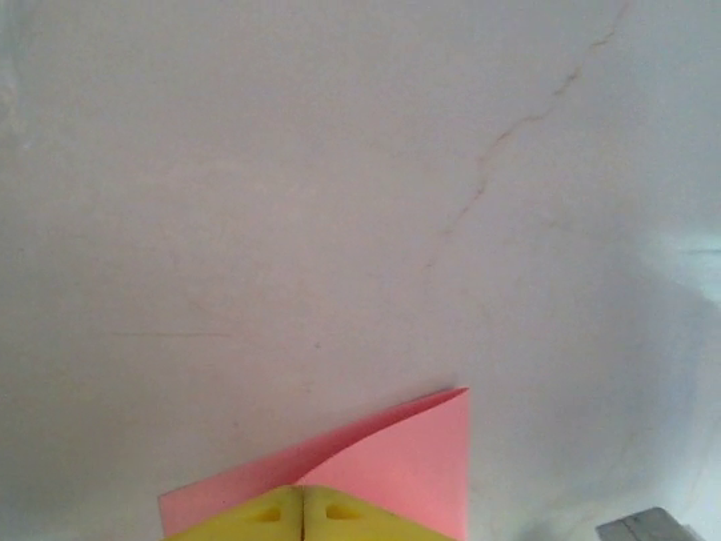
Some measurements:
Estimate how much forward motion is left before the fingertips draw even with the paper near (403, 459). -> 0.051 m forward.
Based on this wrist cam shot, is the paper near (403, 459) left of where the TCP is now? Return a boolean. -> false
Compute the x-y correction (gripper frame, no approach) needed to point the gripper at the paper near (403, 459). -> 0.030 m right / 0.031 m down.
